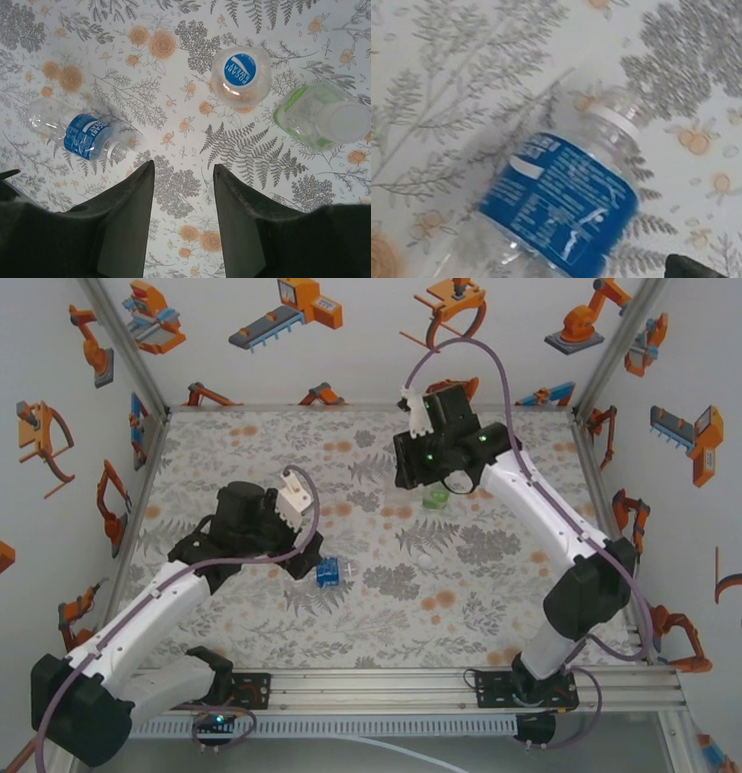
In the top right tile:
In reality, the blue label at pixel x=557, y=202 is 2.4 inches wide.
